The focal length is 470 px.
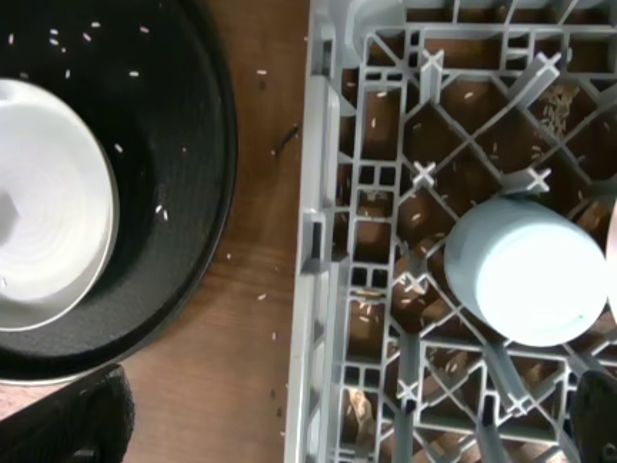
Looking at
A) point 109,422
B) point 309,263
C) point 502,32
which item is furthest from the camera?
point 502,32

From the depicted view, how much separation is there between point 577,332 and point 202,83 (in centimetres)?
28.6

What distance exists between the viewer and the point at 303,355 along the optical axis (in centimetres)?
23.5

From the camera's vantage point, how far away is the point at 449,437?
307 mm

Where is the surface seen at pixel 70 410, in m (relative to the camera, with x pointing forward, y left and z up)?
(0.078, 0.038, -0.029)

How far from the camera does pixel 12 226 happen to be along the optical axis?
0.39 m

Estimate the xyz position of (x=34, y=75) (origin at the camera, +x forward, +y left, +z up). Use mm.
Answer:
(374, 212, 122)

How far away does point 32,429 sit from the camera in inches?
2.77

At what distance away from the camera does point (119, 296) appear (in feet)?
1.21

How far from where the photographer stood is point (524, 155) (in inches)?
11.43

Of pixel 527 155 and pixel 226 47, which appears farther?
pixel 226 47

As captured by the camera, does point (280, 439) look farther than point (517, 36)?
Yes

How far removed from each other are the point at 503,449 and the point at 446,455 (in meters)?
0.05

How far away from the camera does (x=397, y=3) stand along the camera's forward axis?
0.867 ft

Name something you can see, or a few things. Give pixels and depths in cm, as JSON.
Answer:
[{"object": "white bowl", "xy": [50, 209], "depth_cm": 37.6}]

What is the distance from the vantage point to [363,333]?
0.32m

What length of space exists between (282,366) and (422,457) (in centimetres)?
11.5

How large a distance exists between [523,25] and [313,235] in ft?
0.61
